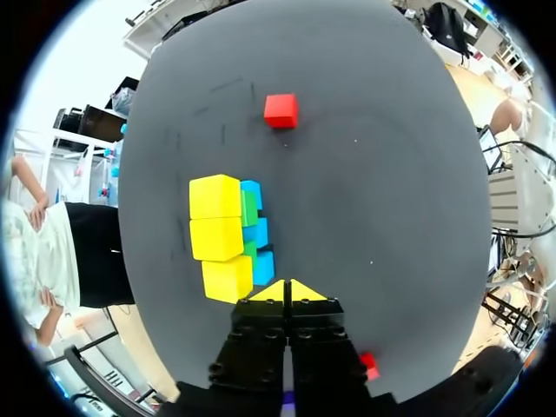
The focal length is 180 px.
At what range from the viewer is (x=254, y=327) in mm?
67

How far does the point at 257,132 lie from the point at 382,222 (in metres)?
0.180

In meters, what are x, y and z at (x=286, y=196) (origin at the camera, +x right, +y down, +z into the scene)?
(-0.001, -0.017, 0.200)

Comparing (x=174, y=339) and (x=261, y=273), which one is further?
(x=174, y=339)

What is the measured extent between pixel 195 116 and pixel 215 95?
0.044m

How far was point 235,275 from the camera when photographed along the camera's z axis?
0.395 ft

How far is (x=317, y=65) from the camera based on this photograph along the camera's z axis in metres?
0.191

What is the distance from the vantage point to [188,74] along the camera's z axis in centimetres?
23.7

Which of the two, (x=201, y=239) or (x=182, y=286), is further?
(x=182, y=286)

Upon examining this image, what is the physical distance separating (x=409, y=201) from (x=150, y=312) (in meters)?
0.479

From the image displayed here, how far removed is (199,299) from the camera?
226mm

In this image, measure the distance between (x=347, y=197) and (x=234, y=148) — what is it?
0.487 ft

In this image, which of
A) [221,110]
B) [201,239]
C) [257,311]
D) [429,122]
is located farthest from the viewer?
[221,110]

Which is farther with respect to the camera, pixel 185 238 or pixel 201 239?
pixel 185 238

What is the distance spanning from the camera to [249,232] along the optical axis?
0.170 metres

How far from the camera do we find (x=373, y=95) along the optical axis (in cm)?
17.8

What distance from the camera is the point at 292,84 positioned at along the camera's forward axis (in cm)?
19.8

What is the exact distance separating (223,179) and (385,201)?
16.2cm

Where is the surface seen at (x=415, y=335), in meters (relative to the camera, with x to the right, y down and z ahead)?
(0.182, 0.175, 0.165)

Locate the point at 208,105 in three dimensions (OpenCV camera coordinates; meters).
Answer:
(-0.117, -0.160, 0.223)

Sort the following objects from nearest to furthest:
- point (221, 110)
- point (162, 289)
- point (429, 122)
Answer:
point (429, 122), point (221, 110), point (162, 289)

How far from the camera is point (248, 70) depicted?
0.693 feet

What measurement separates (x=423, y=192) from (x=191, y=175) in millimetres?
298
